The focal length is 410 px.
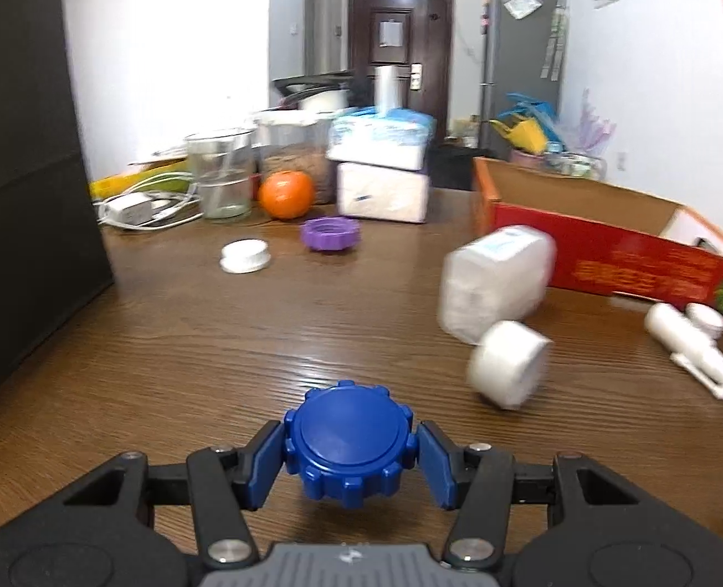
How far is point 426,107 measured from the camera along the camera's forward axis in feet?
14.466

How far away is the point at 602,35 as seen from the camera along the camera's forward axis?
1714 mm

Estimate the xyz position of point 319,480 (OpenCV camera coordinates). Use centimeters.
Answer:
(-1.4, 6.3, 13.0)

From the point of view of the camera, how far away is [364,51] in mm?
4210

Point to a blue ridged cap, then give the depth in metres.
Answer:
(349, 447), 0.138 metres

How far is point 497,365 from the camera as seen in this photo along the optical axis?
21.0cm

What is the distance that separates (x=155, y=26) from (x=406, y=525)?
3344 mm

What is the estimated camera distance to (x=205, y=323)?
0.295 m

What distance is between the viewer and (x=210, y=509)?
6.9 centimetres

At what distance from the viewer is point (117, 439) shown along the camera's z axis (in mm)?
192

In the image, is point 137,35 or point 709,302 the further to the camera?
point 137,35

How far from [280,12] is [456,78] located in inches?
96.15

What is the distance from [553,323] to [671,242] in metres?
0.154

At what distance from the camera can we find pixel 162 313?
1.006 feet

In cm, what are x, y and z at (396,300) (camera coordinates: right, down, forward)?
(2.8, 0.6, 33.0)

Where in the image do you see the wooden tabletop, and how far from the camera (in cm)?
(222,347), 27.0 cm

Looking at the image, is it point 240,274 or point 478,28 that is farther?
point 478,28

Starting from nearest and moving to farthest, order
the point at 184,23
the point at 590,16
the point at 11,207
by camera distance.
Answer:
the point at 11,207
the point at 590,16
the point at 184,23

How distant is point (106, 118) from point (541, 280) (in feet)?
11.681
